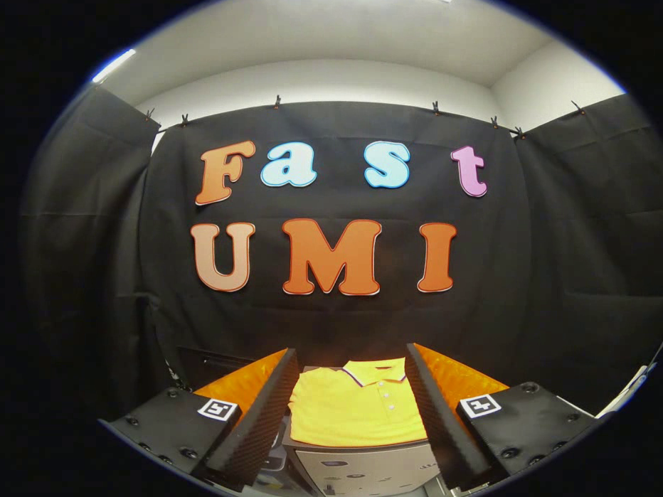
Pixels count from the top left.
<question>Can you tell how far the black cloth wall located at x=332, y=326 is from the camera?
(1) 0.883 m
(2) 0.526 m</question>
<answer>1</answer>
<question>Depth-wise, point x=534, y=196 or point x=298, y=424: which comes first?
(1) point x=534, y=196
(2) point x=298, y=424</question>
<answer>2</answer>
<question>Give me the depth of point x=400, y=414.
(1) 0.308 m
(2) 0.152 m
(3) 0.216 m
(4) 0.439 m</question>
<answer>1</answer>
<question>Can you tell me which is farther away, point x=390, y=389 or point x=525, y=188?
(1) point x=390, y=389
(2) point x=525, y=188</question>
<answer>2</answer>
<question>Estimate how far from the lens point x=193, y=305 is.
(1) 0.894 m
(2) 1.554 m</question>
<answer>1</answer>
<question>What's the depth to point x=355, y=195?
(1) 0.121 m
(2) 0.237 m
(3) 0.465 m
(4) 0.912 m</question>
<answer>4</answer>
